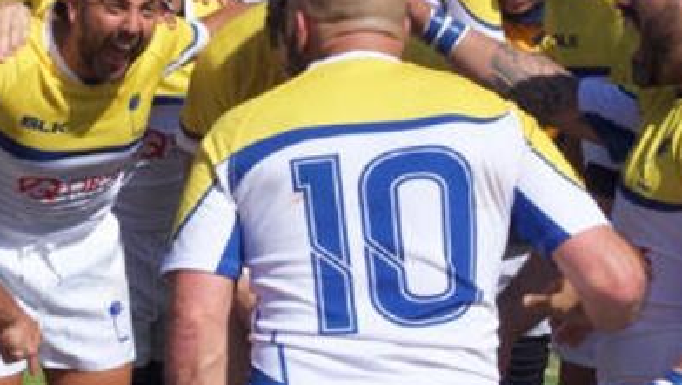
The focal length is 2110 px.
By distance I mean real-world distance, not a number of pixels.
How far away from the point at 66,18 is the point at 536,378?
264 cm

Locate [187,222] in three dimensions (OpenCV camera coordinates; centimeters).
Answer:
(-32, 6, 434)

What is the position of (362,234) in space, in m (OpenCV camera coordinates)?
(0.04, 0.08, 4.25)

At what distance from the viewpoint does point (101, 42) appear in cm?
614

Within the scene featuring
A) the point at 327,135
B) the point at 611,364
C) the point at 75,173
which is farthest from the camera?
the point at 75,173

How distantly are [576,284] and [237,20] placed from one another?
2194 millimetres

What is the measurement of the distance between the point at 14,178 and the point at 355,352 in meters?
2.30

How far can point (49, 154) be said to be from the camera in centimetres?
623

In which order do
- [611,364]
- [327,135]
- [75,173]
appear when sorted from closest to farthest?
[327,135] < [611,364] < [75,173]

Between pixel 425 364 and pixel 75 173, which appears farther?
pixel 75 173

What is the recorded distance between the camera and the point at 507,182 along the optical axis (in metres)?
4.36

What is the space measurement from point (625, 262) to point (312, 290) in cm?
67

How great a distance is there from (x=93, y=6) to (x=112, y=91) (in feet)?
1.00

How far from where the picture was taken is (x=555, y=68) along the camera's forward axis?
594 centimetres

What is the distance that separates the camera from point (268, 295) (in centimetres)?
436

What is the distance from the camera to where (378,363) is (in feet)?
14.0

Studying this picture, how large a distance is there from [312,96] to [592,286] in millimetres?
706

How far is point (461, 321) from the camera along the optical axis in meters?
4.35

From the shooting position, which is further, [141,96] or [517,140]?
[141,96]

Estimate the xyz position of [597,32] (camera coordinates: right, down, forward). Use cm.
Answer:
(80, -50, 665)

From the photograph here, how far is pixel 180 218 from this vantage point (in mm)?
4366

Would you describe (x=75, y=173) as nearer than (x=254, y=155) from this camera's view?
No

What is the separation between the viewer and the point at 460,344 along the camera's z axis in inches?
171
